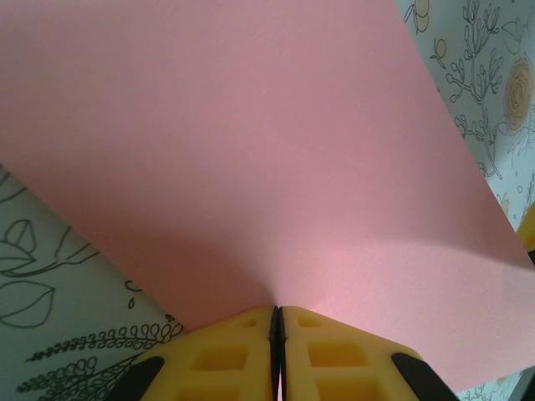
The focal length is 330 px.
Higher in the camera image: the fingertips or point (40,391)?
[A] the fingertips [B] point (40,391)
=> A
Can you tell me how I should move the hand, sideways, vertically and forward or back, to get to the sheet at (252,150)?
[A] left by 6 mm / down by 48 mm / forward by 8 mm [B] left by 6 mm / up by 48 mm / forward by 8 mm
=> B
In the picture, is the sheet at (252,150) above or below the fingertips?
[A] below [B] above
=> B
